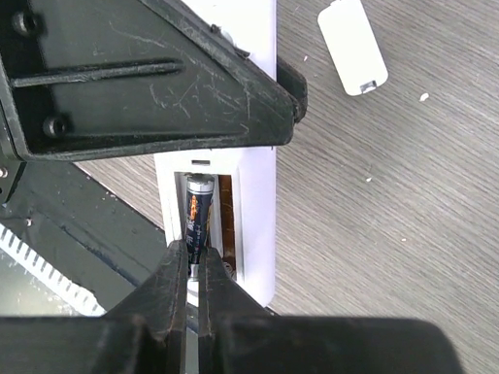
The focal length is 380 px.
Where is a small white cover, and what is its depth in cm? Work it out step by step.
Position in the image: (353, 45)
Edges: (335, 1), (370, 90)
Apparent size = sqrt((370 - 335)^2 + (90 - 1)^2) = 96 px
Physical size: about 6.2 cm
Depth = focal length * physical size / apparent size = 380 * 6.2 / 96 = 24.5 cm
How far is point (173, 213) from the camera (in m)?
0.142
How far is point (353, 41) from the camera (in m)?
0.245
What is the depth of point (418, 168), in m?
0.253
